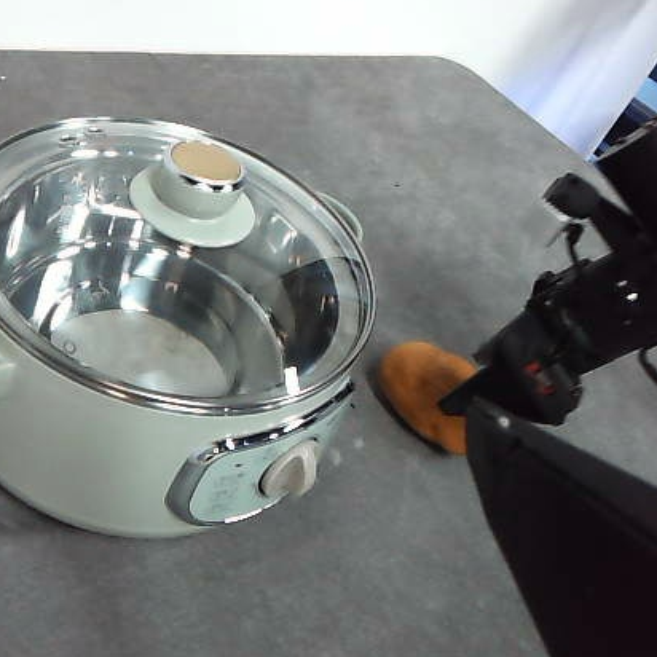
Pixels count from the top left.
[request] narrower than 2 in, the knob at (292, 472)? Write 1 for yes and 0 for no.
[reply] 1
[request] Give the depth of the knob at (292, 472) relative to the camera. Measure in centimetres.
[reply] Roughly 37.9 cm.
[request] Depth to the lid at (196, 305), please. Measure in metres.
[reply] Roughly 0.531 m.
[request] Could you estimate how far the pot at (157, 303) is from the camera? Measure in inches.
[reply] Roughly 21.2 in.
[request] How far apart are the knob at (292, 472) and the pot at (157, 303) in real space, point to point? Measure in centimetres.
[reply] Roughly 20.0 cm.
